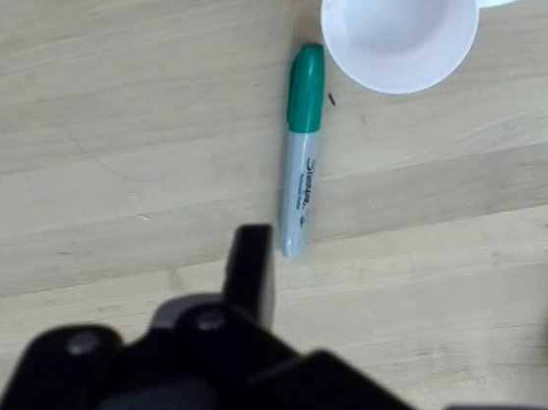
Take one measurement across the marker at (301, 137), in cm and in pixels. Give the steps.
Actual size ~ 13.5 cm
Edges: (291, 257), (310, 44)
Size in pixels = sqrt((310 - 291)**2 + (257 - 44)**2) = 214 px
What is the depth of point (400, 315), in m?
0.489
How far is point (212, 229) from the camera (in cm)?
46.2
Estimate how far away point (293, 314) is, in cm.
48.7
